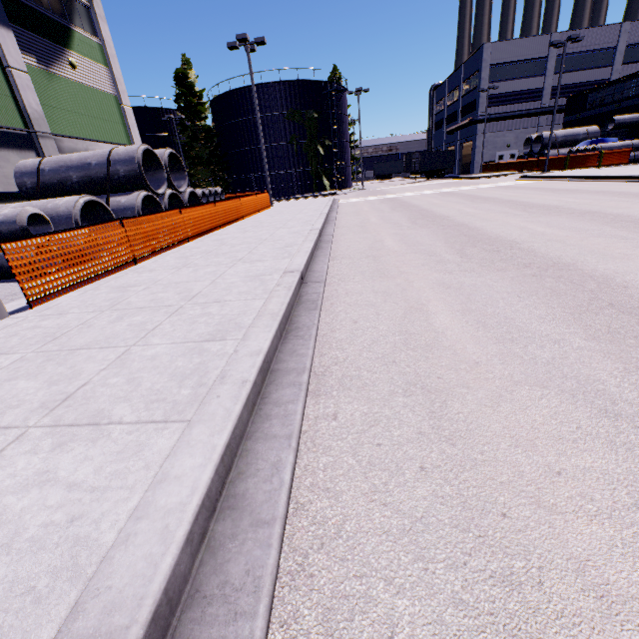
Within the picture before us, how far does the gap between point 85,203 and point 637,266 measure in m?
15.2

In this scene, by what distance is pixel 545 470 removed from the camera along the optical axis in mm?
1900

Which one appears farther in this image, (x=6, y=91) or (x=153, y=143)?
(x=153, y=143)

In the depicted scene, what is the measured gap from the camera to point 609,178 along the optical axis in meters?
17.5

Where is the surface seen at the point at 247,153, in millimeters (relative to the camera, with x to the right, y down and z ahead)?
(-8963, -20585, 39562)

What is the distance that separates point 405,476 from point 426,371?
119 centimetres

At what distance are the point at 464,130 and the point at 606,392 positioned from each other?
58463mm

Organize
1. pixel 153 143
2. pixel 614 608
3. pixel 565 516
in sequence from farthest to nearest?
pixel 153 143 > pixel 565 516 > pixel 614 608

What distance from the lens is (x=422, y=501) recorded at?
5.92ft

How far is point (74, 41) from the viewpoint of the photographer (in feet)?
59.2

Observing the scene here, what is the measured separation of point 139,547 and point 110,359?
7.66ft

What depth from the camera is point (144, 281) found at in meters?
6.29

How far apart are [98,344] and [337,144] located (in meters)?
44.0

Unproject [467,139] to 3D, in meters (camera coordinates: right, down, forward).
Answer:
(22.23, -27.02, 47.91)

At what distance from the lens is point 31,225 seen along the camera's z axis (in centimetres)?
948

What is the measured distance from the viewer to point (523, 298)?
4254 millimetres

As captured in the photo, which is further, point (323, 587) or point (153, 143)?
point (153, 143)

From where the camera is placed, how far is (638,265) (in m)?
4.94

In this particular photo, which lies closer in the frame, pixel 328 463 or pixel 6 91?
pixel 328 463

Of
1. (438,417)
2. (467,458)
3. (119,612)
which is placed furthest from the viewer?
(438,417)

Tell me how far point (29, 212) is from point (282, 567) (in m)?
11.5

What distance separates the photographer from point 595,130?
3319 centimetres

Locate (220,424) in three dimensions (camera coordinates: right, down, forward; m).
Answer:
(-0.67, 0.71, 2.14)
